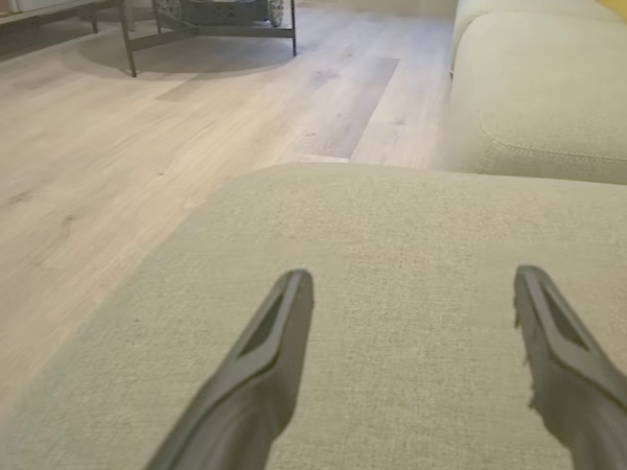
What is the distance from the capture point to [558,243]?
348 mm

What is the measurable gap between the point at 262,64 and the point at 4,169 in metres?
1.052

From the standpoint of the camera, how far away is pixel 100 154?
1418mm

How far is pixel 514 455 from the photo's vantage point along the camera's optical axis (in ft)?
0.725

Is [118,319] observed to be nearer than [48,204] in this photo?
Yes

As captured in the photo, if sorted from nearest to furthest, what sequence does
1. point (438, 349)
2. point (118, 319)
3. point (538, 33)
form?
1. point (438, 349)
2. point (118, 319)
3. point (538, 33)

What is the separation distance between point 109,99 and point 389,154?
0.969 meters

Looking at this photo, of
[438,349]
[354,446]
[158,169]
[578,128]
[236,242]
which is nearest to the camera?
[354,446]

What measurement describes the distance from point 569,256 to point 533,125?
40.1 cm

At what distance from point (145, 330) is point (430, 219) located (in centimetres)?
20.8

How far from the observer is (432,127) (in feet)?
5.041

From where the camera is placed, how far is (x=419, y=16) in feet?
9.864

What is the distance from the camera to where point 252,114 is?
163.1 cm

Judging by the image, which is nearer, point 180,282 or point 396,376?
point 396,376

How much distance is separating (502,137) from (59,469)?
1.986 ft

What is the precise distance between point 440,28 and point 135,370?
112.39 inches

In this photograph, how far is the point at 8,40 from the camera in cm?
240.8

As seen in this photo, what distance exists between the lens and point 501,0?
1.604 m

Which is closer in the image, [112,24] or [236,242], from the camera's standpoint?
[236,242]

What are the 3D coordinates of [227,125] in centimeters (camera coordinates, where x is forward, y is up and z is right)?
(156.1, 32.2, -24.9)

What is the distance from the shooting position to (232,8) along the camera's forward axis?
8.504 ft

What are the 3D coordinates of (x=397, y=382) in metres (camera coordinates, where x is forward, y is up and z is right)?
(0.261, -0.075, 0.042)

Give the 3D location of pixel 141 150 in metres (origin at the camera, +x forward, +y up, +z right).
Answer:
(1.435, 0.223, -0.445)
